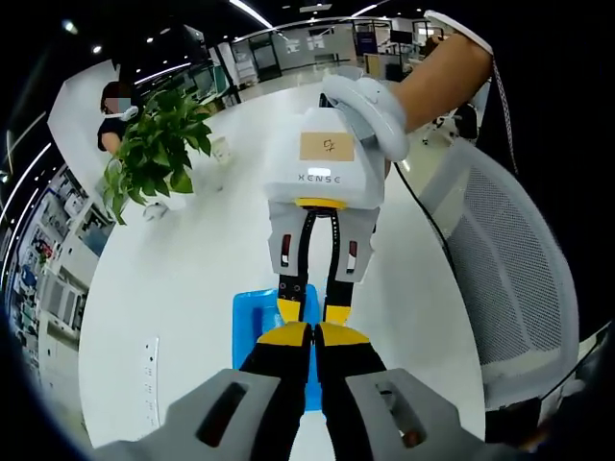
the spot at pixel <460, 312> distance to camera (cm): 23.2
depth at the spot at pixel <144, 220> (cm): 56.6
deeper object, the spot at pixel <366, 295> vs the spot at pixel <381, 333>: spot at pixel <366, 295>
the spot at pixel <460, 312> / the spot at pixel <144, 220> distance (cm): 92.9
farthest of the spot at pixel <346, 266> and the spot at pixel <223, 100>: spot at pixel <223, 100>
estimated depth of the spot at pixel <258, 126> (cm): 81.3
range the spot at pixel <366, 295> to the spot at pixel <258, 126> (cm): 84.3
